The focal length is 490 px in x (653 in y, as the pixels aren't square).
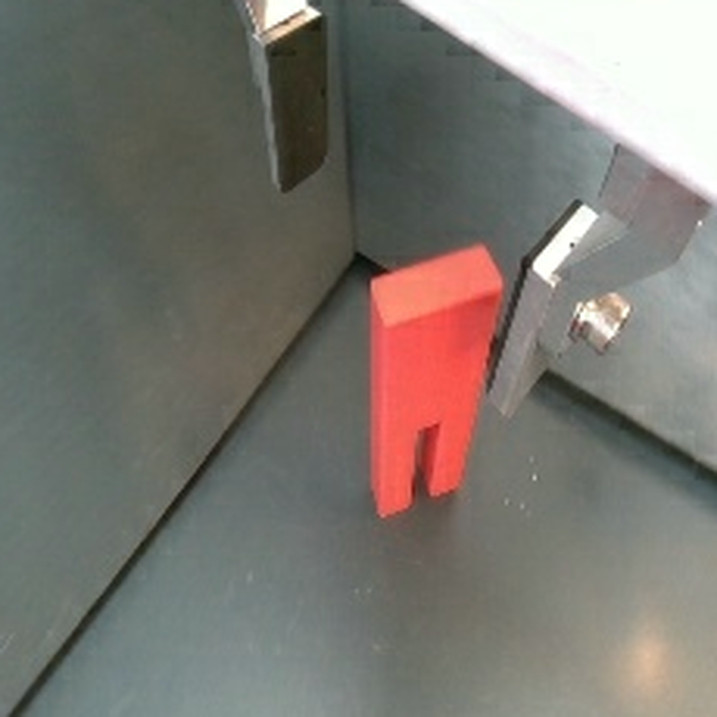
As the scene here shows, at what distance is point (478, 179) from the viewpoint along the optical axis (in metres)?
0.262

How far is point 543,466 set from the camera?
235mm

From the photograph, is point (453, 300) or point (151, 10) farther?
point (151, 10)

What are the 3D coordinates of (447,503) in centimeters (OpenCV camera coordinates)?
(4.1, 5.1, 22.7)

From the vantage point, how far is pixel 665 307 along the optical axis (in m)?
0.227

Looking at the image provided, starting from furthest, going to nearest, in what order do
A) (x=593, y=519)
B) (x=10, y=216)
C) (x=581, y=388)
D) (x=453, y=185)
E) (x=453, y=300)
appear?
(x=453, y=185) → (x=581, y=388) → (x=593, y=519) → (x=10, y=216) → (x=453, y=300)

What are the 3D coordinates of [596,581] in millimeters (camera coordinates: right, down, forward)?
(103, 72, 209)

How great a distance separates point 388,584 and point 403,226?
0.149 m

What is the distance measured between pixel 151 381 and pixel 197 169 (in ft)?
0.261

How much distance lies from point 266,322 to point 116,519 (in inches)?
3.84

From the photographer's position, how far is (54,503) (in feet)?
0.634

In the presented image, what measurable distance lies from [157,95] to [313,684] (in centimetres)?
20.5

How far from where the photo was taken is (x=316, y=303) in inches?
10.77

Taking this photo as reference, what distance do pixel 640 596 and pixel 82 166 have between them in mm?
273

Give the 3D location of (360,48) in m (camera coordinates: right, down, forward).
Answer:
(0.001, -0.138, 0.288)

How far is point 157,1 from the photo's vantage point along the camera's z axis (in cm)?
22.6

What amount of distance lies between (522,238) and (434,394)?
0.368 ft

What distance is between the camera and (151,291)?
8.65 inches

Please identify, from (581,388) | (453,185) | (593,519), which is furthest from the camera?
(453,185)

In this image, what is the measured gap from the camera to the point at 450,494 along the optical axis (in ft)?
0.751

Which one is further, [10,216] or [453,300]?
[10,216]

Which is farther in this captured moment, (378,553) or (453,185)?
(453,185)

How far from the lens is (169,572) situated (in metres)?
0.214
